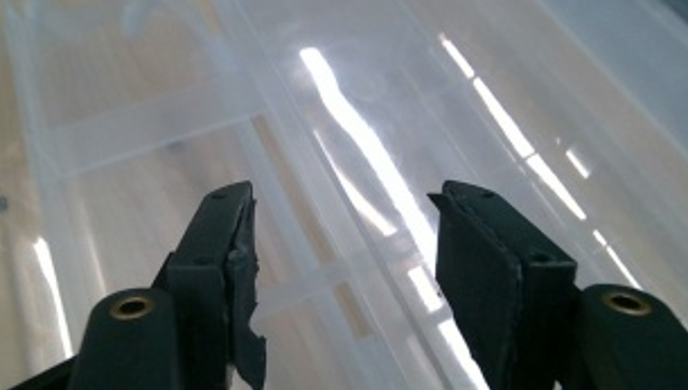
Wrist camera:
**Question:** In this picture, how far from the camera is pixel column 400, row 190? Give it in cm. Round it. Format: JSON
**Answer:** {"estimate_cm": 34}

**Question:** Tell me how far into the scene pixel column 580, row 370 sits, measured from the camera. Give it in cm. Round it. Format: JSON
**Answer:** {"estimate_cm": 7}

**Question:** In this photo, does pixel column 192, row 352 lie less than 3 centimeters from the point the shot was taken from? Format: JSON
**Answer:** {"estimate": false}

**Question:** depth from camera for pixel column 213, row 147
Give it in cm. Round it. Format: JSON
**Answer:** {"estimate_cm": 34}

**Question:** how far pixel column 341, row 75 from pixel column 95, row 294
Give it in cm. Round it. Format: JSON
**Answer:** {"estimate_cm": 24}

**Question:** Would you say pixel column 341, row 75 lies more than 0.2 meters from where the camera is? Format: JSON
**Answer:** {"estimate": true}

